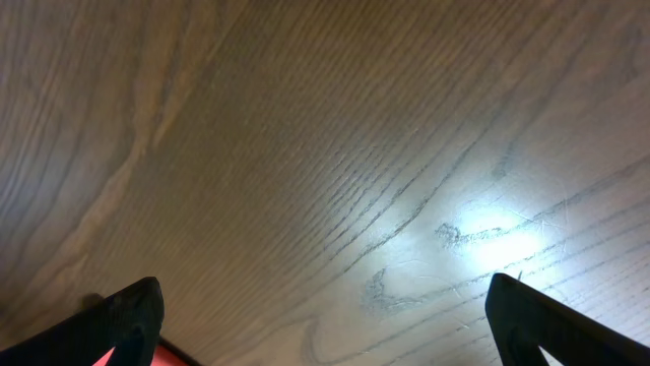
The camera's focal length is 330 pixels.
Query: How far are the spot at (276, 56) and the spot at (99, 297) from each other?
A. 156 millimetres
B. 287 millimetres
Result: B
Query: Is the spot at (99, 297) less than 580 millimetres out from the lens?
A. No
B. Yes
Result: B
Query: ok so the spot at (299, 303) and the spot at (263, 69), which one is further away from the camera in this shot
A. the spot at (263, 69)
B. the spot at (299, 303)
Result: B
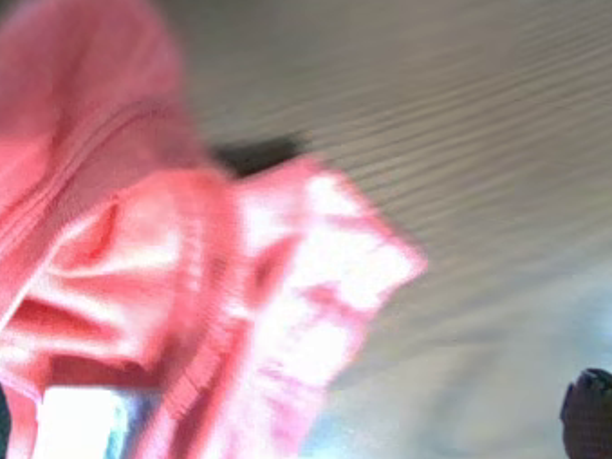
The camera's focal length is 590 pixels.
Query: How far are the spot at (571, 138) and the spot at (412, 398) from each other?
A. 59 millimetres
B. 89 millimetres
C. 135 millimetres
D. 206 millimetres
Result: C
Query: Is the spot at (528, 69) less than 600 millimetres out from the lens?
A. Yes
B. No
Result: A
Query: ok so the spot at (571, 138) and the spot at (71, 432), which one is further away from the camera in this shot
A. the spot at (571, 138)
B. the spot at (71, 432)
Result: A
